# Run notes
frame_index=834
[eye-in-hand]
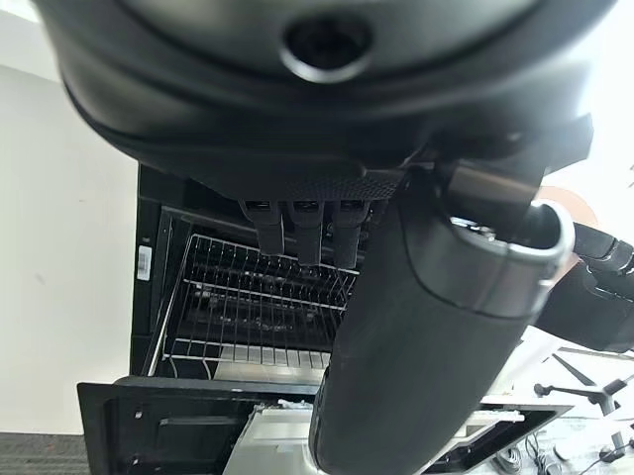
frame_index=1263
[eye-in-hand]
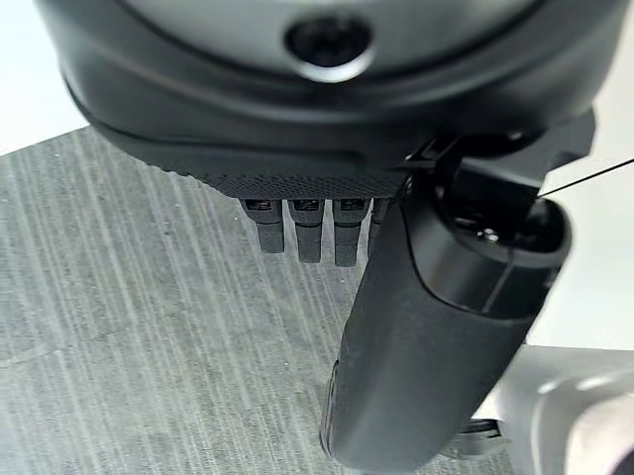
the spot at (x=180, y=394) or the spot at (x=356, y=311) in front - The spot at (x=356, y=311).
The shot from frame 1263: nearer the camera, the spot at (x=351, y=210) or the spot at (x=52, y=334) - The spot at (x=351, y=210).
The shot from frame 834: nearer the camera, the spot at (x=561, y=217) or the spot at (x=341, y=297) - The spot at (x=561, y=217).
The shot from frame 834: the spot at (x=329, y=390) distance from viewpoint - 0.099 meters.
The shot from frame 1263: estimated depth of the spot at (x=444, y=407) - 0.073 meters.
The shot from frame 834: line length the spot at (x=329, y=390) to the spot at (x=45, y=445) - 0.851 meters.
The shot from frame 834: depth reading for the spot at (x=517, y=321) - 0.064 meters.
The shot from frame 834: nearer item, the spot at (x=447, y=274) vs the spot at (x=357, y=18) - The spot at (x=357, y=18).
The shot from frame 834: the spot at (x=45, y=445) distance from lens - 0.599 meters.
